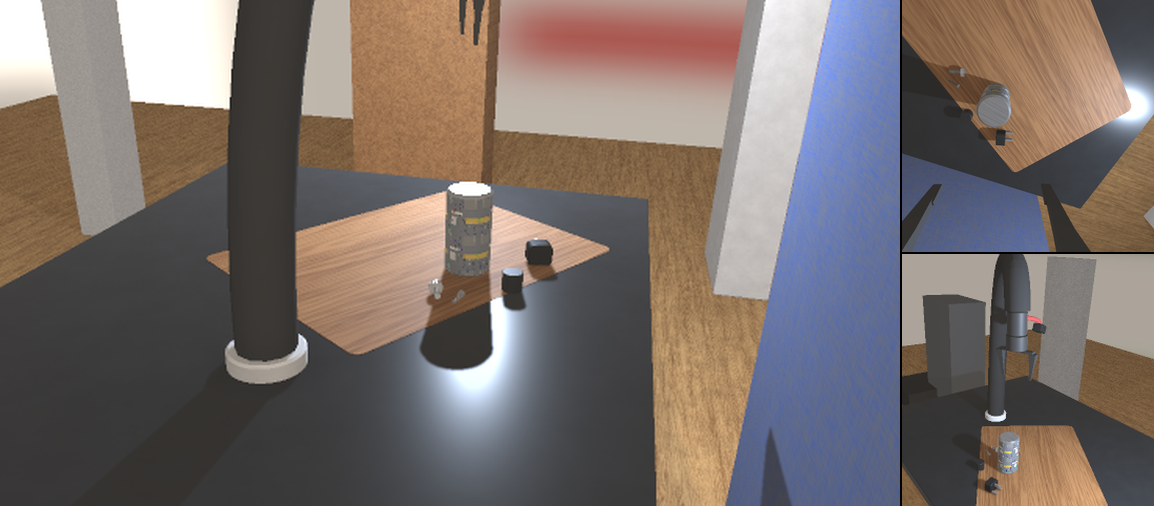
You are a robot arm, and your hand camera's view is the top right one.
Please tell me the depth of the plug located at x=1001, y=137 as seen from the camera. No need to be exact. approx. 45 centimetres
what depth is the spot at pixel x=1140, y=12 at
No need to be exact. approx. 40 centimetres
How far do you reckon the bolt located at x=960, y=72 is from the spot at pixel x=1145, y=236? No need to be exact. approx. 279 centimetres
